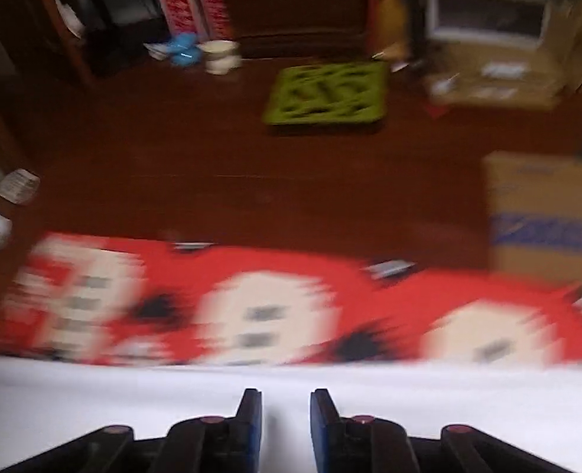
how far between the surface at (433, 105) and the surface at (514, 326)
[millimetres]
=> About 1105 millimeters, straight-line.
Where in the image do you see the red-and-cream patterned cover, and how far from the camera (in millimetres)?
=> (275, 312), 255 millimeters
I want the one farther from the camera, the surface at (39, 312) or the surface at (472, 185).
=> It's the surface at (472, 185).
